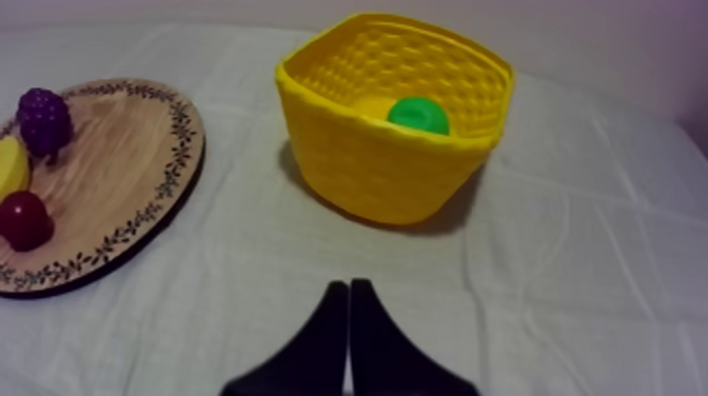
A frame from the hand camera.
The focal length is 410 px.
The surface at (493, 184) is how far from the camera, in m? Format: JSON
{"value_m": 0.406}
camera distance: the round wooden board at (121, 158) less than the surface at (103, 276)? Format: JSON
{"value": false}
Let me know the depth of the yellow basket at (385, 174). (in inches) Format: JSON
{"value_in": 11.6}
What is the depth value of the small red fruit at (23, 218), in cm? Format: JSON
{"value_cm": 24.4}
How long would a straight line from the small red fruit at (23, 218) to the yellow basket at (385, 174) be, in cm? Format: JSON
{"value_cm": 29.5}
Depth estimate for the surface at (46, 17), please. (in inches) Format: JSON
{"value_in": 21.5}
